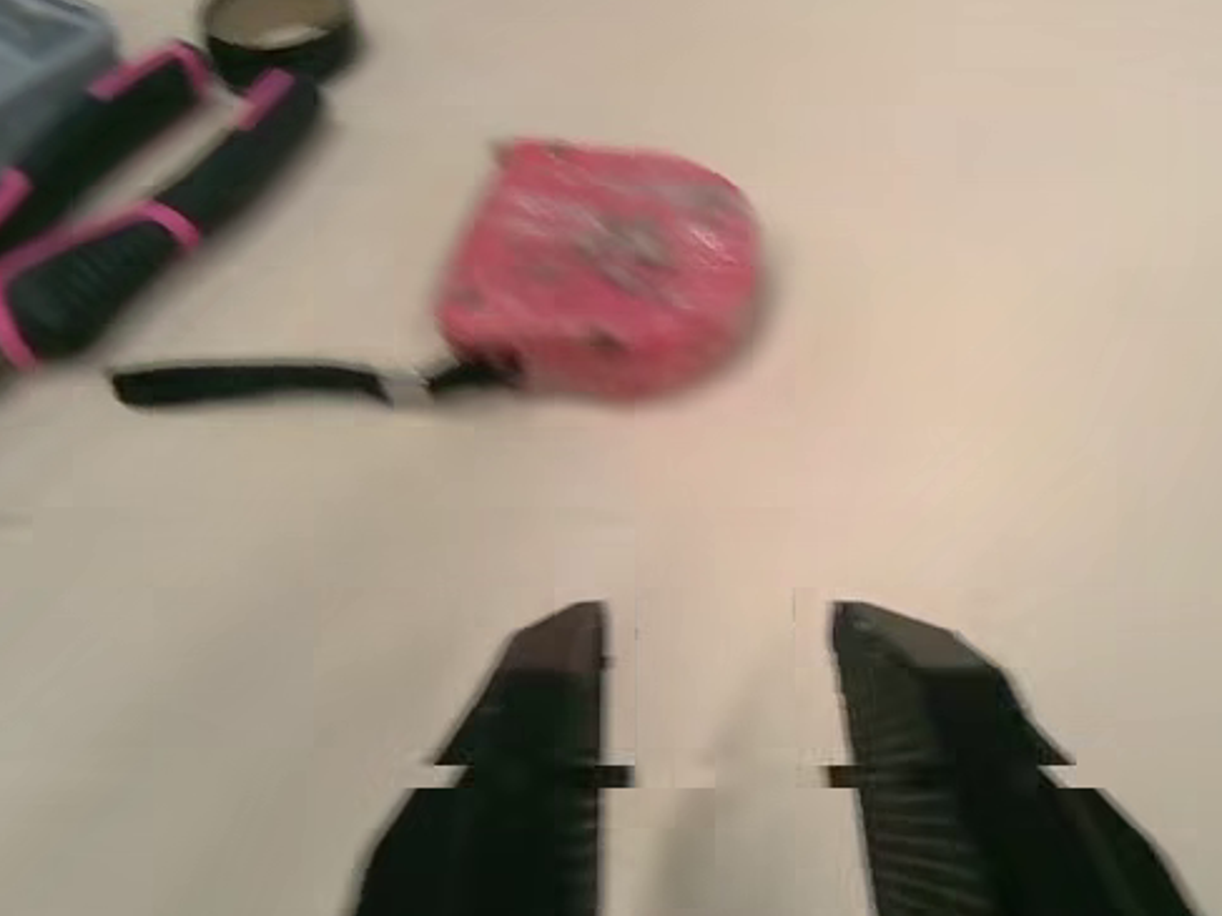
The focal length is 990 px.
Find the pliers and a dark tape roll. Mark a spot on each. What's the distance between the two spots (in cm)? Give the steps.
Pliers: pixel (8, 294), depth ≈ 19.1 cm
Dark tape roll: pixel (269, 18), depth ≈ 26.4 cm
Offset in the image plane ≈ 9.7 cm
Depth offset = 26.4 - 19.1 = 7.3 cm
Total distance = √(offset in the image plane² + depth offset²) = √(9.7² + 7.3²) = 12.1 cm
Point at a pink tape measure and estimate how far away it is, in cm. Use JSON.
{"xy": [603, 277], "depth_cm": 18.4}
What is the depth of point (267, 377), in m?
0.190
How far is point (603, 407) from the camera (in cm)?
18.5
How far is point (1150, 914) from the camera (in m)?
0.063
